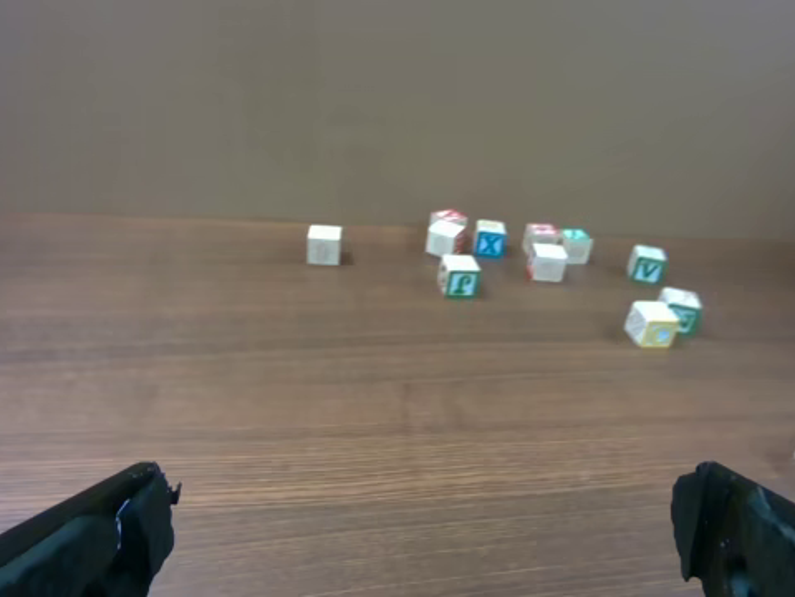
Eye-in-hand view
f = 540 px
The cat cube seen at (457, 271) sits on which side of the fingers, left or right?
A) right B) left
A
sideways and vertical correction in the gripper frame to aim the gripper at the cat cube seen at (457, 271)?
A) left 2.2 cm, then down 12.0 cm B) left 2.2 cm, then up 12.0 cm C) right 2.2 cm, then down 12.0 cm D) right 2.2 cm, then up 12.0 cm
C
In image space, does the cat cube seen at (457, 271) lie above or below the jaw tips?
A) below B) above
B
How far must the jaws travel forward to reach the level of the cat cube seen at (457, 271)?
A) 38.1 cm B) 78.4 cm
A
